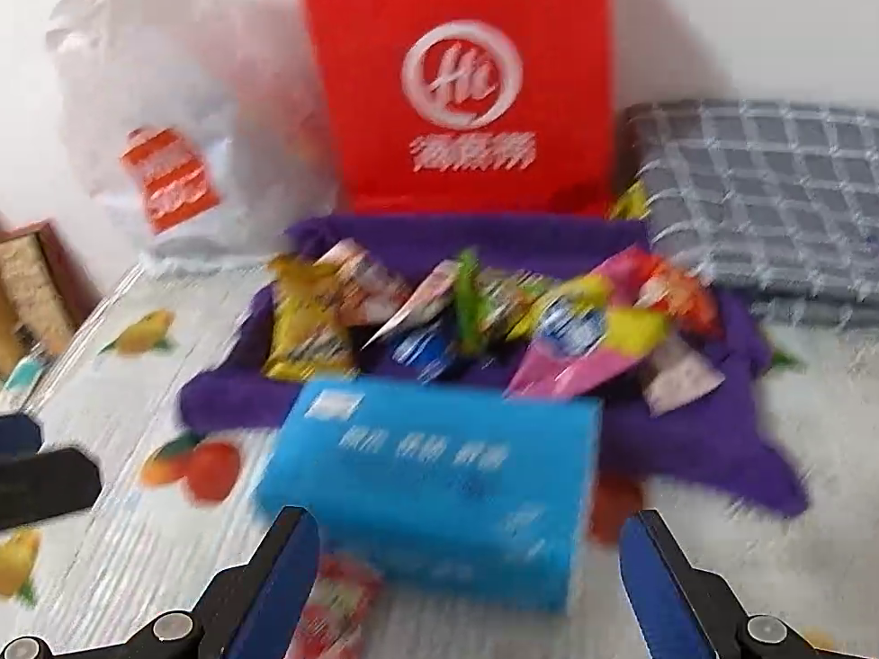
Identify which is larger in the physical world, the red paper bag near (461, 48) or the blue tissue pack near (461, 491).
red paper bag
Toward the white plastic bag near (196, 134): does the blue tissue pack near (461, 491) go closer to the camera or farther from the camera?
farther
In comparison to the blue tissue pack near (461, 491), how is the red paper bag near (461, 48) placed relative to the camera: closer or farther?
farther
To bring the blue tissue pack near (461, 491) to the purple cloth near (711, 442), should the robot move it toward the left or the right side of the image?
right
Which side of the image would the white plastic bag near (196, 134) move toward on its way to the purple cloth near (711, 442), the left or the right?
right
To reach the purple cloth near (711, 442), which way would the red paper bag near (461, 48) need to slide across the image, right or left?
right
